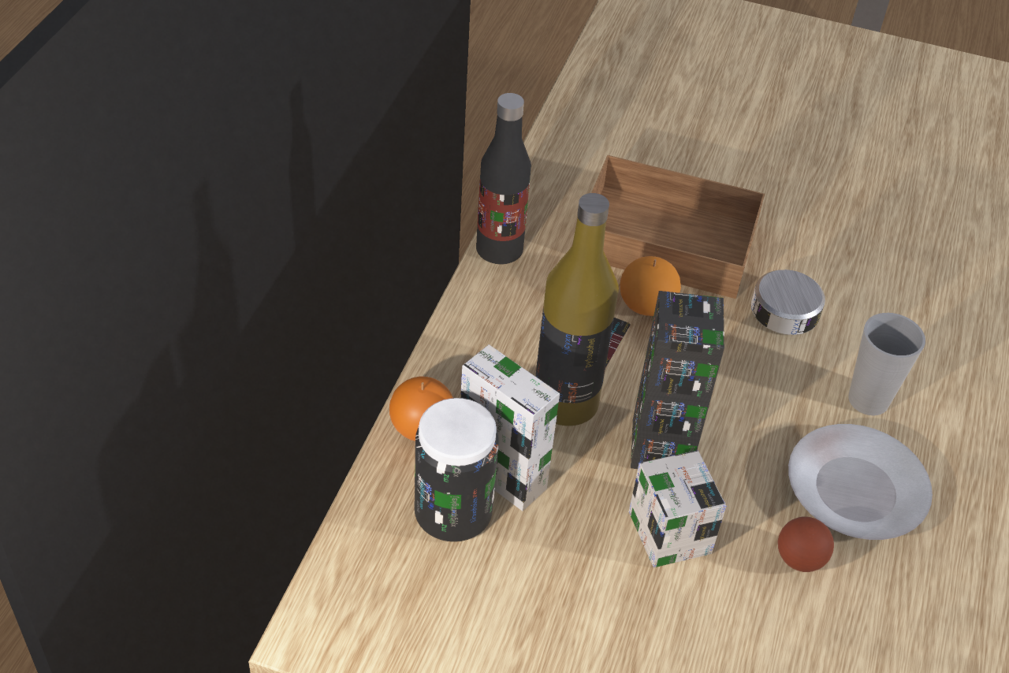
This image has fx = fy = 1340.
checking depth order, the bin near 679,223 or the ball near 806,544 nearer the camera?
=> ball
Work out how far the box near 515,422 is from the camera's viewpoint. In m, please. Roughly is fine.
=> 1.3
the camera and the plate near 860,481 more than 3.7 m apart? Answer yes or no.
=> no
